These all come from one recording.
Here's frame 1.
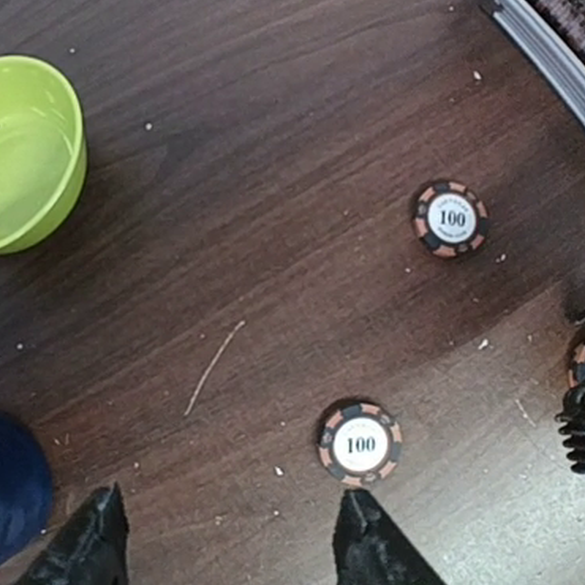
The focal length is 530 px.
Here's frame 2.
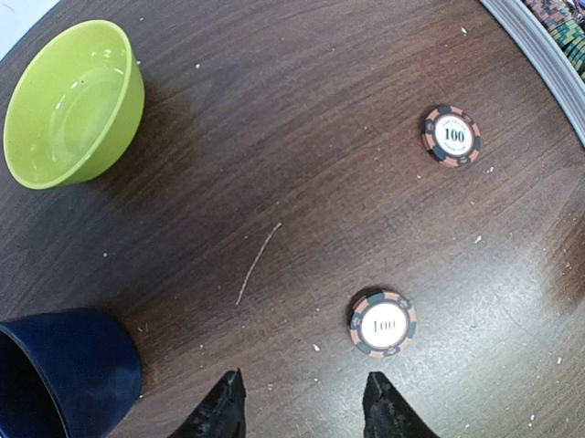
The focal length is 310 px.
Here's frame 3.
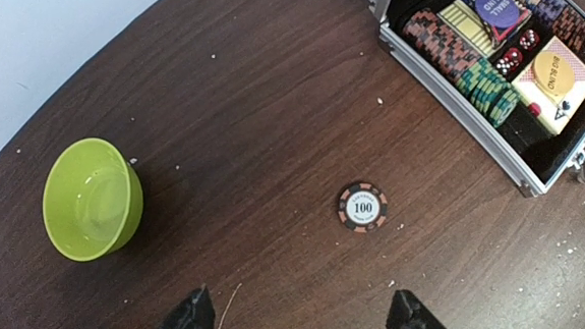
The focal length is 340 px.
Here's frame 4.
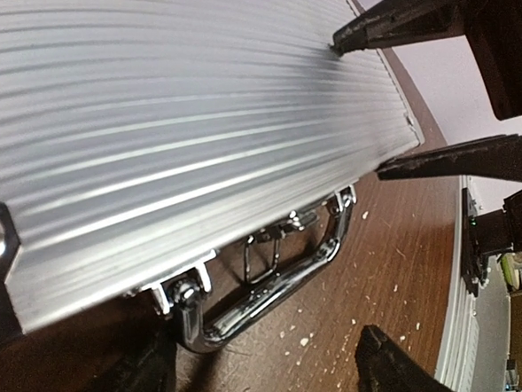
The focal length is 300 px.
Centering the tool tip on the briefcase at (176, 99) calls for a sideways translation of 2 cm to the left.
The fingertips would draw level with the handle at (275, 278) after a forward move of 4 cm.
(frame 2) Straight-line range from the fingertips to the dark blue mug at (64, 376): 11 cm.
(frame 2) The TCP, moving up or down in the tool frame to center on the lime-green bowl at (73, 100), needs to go 10 cm up.
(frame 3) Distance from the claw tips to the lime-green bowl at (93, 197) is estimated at 30 cm.
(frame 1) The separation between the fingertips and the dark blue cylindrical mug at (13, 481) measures 16 cm.
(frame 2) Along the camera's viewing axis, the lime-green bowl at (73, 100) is 17 cm out.
